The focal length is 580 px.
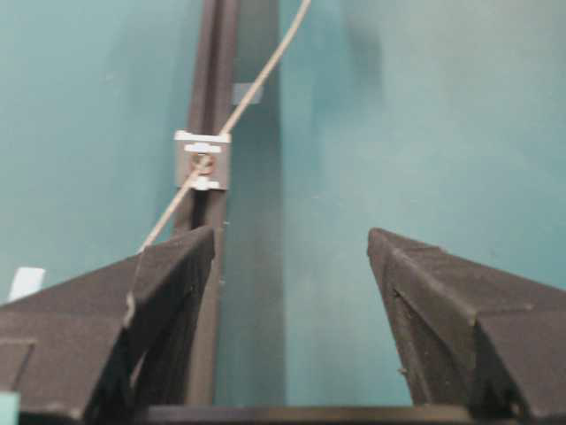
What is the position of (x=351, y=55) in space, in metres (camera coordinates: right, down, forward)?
(0.045, -0.102, 0.356)

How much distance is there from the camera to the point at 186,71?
32.8cm

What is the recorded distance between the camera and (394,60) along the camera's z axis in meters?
0.357

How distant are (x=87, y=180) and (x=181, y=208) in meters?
0.074

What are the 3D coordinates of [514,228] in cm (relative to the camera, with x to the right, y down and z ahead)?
(11.5, 0.4, 28.3)

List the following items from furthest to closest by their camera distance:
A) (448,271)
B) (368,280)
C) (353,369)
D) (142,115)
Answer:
1. (142,115)
2. (368,280)
3. (353,369)
4. (448,271)

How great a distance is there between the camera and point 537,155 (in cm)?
31.8

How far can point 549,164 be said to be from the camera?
1.032ft

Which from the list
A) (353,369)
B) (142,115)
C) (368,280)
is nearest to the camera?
(353,369)

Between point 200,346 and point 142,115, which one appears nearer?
point 200,346

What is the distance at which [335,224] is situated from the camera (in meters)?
0.272

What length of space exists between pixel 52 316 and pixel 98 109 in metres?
0.241

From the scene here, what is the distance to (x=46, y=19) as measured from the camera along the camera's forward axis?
0.343 meters

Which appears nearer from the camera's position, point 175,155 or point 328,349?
point 328,349

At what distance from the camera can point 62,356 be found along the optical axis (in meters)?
0.071

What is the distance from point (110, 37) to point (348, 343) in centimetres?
22.8

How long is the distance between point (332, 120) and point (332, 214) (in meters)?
0.067

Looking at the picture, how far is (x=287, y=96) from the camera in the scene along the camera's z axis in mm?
325

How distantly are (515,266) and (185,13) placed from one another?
0.808ft

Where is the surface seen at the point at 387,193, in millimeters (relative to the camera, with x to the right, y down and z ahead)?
(54, -14, 288)

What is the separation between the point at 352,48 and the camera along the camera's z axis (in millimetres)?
360

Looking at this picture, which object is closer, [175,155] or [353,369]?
[353,369]

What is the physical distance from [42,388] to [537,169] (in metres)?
0.300
